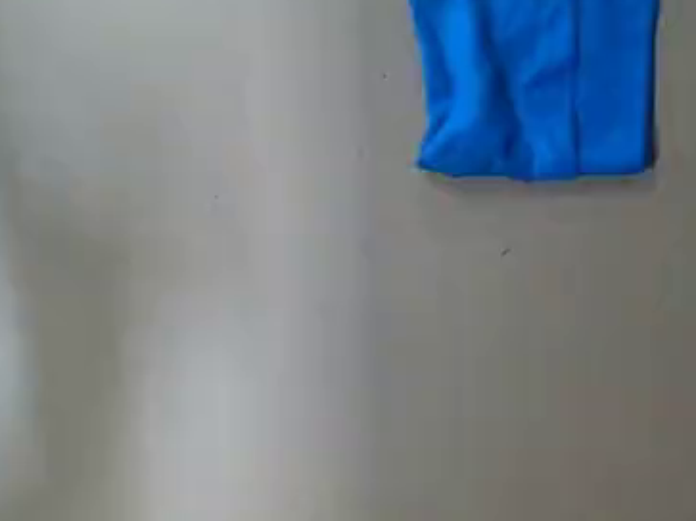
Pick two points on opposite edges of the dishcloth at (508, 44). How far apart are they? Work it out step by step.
Actual size ≈ 17.0 cm
Edge pixels: (418, 49), (655, 36)
Size in pixels = √((655 - 418)² + (49 - 36)²) = 237 px
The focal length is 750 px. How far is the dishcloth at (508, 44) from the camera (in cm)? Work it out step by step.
Distance from the camera = focal length · actual size / size in pixels = 750 · 17.0 / 237 = 53.8 cm
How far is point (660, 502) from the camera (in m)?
0.618
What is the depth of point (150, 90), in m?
0.548
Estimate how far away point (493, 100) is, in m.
0.531
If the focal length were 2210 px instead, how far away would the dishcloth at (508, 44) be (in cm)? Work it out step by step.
Distance from the camera = focal length · actual size / size in pixels = 2210 · 17.0 / 237 = 158.5 cm
